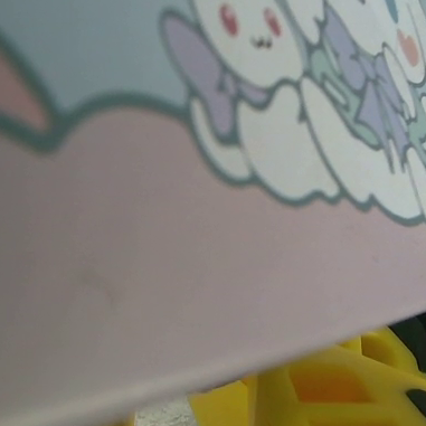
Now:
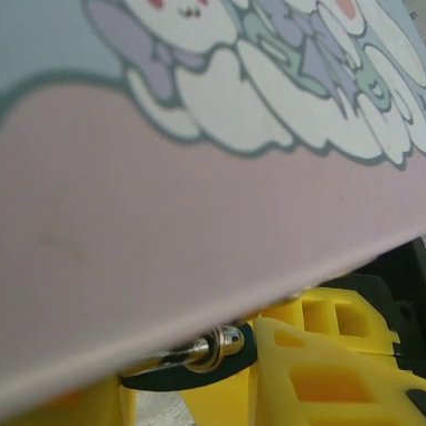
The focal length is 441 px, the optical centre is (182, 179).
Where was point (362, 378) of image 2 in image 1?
on the gripper
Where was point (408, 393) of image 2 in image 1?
on the gripper
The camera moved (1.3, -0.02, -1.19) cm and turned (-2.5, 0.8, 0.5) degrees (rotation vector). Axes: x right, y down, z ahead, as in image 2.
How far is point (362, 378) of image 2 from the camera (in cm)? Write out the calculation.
Match in image 1: it moves with the camera, so can't triangulate
Depth ≈ 6.7 cm
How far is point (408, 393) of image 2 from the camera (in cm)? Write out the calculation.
Match in image 1: it moves with the camera, so can't triangulate
Depth ≈ 6.2 cm
